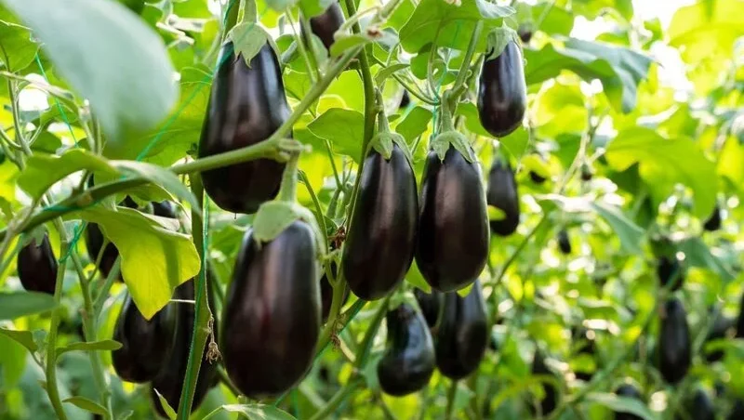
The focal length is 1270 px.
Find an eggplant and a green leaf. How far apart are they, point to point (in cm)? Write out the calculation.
Eggplant: pixel (272, 313), depth ≈ 113.4 cm
Green leaf: pixel (147, 254), depth ≈ 143.3 cm
Offset across the image ≈ 17.0 cm
Depth offset = 143.3 - 113.4 = 29.9 cm
Straight-line distance = sqrt(offset across the image^2 + depth offset^2) = sqrt(17.0^2 + 29.9^2) = 34.4 cm
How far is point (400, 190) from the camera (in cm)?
133.4
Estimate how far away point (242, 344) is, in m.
1.143
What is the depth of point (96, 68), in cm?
90.3
